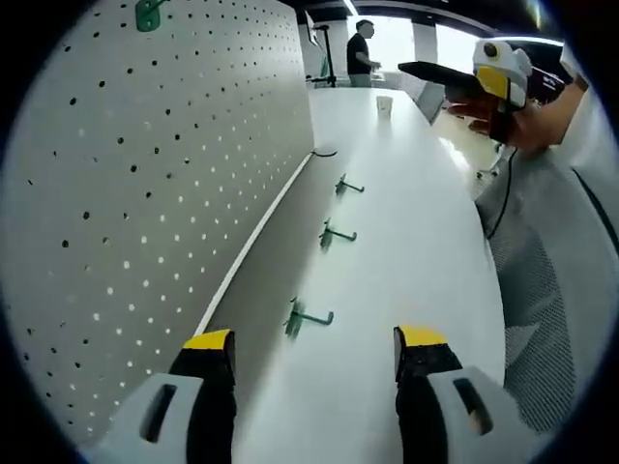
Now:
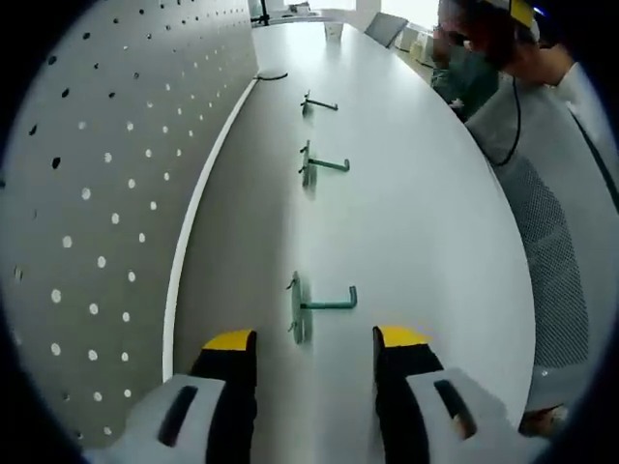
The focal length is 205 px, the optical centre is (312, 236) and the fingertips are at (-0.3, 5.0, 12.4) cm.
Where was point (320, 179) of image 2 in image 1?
[332, 244]
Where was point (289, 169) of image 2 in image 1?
[313, 234]
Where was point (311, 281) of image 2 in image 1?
[307, 305]
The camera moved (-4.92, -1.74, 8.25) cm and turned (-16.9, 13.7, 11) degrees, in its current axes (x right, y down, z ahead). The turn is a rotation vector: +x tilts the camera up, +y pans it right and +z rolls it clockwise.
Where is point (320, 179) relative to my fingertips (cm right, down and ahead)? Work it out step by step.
In image 1: (332, 244)
Lens distortion: small
With the camera's turn undone = (332, 244) rotated by (16.9, -13.7, -11) degrees = (278, 183)
Shift in x = 278 - 320 = -42 px
Pixels from centre = 278 - 312 = -34 px
Depth = (focal length * move right - pixels from centre * move ahead) / shift = (205 * (-4.92) - (-34) * 8.25) / (-42) = (-1008.6 - (-280.5)) / (-42) = -728.1 / (-42) = 17.3 cm
Right of the camera ~ 0.7 cm
Down from the camera ~ -5.0 cm
Offset = (right, down, depth) - fingertips = (0.7, -5.0, 17.3) - (-0.3, 5.0, 12.4) = (1.0, -10.0, 4.9) cm
Would closing now pinch that exact spot? no
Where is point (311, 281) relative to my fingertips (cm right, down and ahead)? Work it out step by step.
In image 1: (307, 305)
Lens distortion: small
With the camera's turn undone = (307, 305) rotated by (16.9, -13.7, -11) degrees = (266, 248)
Shift in x = 266 - 311 = -45 px
Pixels from centre = 266 - 312 = -46 px
Depth = (focal length * move right - pixels from centre * move ahead) / shift = (205 * (-4.92) - (-46) * 8.25) / (-45) = (-1008.6 - (-379.5)) / (-45) = -629.1 / (-45) = 14.0 cm
Right of the camera = (x - centre x) * depth / focal length = (311 - 312) * 14.0 / 205 = -0.1 cm
Down from the camera = (y - centre y) * depth / focal length = (281 - 236) * 14.0 / 205 = 3.1 cm
Offset = (right, down, depth) - fingertips = (-0.1, 3.1, 14.0) - (-0.3, 5.0, 12.4) = (0.2, -1.9, 1.6) cm
Would closing now pinch that exact spot? no
